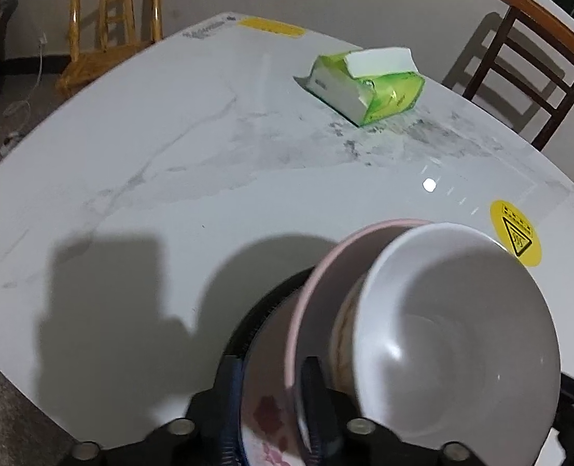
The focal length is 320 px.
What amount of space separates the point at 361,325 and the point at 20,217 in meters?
0.31

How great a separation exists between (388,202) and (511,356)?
0.20 m

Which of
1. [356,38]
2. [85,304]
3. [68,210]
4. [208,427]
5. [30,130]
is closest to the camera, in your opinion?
[208,427]

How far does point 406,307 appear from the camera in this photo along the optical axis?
0.496ft

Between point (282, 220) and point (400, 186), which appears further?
point (400, 186)

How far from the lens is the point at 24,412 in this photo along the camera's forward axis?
53.7cm

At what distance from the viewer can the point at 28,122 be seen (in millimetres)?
1130

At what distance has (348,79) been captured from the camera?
0.34 metres

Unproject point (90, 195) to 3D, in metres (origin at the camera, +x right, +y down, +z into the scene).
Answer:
(-0.179, -0.041, 0.254)

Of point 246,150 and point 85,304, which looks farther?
point 246,150

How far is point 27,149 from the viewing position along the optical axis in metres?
0.28

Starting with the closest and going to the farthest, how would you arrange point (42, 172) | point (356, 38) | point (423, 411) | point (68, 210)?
point (423, 411) → point (68, 210) → point (42, 172) → point (356, 38)

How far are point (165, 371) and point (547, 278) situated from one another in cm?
43.3

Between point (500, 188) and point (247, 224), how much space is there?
357mm

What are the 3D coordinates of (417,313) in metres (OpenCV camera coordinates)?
(0.069, 0.040, 0.154)

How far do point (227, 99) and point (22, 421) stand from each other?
3.035 feet

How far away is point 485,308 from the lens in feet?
0.47

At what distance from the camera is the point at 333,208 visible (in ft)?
0.94

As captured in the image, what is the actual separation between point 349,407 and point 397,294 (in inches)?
3.06

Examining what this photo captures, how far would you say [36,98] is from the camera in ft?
4.05

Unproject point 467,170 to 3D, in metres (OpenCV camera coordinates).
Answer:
(0.240, -0.092, 0.375)

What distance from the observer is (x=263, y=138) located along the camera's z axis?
326 mm
